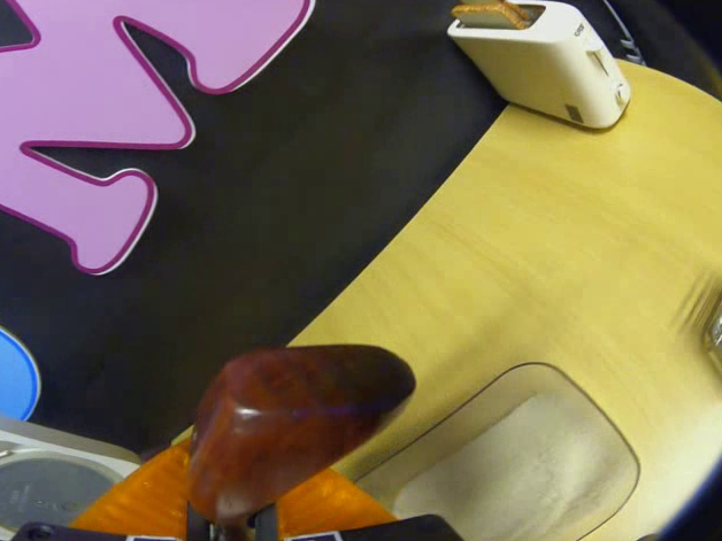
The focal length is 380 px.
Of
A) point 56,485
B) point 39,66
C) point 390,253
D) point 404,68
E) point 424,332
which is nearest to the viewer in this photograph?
point 39,66

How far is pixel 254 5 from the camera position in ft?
0.75

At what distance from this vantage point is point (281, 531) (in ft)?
0.24

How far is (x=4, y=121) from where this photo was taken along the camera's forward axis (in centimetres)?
15.8

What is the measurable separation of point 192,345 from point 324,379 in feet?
1.41

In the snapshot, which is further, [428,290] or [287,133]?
[428,290]

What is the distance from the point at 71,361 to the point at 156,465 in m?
0.36

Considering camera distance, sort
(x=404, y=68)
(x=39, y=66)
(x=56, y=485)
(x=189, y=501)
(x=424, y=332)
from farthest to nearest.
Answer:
1. (x=424, y=332)
2. (x=404, y=68)
3. (x=56, y=485)
4. (x=39, y=66)
5. (x=189, y=501)

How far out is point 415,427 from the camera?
38.2 cm

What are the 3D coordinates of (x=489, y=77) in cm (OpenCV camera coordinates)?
(22.4, -31.0, 46.1)

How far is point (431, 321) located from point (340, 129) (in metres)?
0.27

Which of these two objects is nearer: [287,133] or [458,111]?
[287,133]

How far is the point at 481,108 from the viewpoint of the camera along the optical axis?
49.1 centimetres

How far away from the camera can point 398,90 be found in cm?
38.4

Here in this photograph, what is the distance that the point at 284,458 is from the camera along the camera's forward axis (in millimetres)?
63

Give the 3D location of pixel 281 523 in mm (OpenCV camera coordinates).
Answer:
(-13, 77, 77)

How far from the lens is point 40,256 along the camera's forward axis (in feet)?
0.79

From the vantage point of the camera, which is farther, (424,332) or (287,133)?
(424,332)

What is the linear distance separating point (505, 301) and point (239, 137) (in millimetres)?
335

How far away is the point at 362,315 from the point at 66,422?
47.7cm

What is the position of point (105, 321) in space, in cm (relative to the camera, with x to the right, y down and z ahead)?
(-27.2, 6.4, 32.5)

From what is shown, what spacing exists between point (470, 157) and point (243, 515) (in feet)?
1.85

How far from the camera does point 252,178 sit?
0.34m
